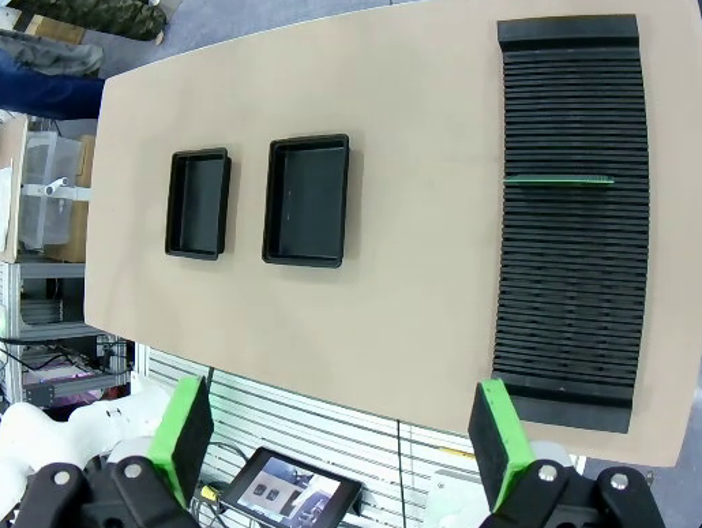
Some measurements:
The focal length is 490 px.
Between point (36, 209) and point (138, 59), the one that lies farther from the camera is point (138, 59).
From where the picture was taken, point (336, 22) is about 0.71 metres away.
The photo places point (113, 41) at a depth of 2.45 metres.
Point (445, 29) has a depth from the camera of 0.62 metres.
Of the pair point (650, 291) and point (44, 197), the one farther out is point (44, 197).
